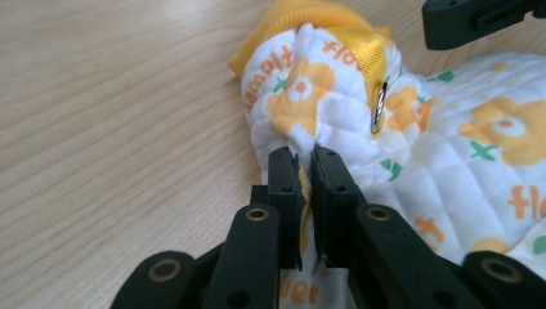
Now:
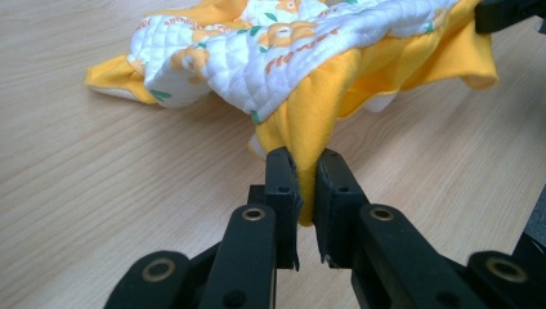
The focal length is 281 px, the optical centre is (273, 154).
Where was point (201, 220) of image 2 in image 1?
hidden
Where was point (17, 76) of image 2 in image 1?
out of view
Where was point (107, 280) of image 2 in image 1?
out of view
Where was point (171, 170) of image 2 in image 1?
[120, 196]
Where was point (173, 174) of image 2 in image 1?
[122, 202]
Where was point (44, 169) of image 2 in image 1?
out of view
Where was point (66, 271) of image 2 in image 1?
out of view
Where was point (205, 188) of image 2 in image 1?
[171, 226]
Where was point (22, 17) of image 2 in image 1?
out of view
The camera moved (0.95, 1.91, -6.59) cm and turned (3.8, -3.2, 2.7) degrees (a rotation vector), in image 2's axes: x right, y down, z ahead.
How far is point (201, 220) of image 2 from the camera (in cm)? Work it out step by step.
Match in image 1: hidden, so can't triangulate
Depth: about 17.7 cm
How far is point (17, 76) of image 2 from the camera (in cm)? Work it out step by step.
Match in image 1: out of view, so can't triangulate
Depth: about 22.0 cm
